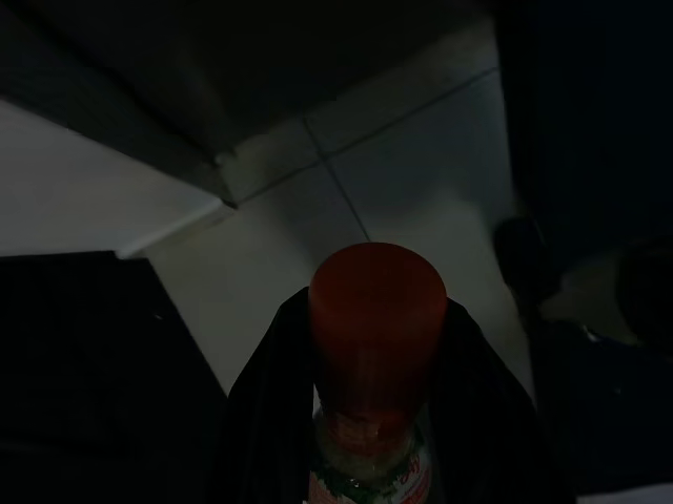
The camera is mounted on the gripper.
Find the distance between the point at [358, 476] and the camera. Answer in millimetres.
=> approx. 99 millimetres
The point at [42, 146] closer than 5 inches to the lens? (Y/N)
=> N
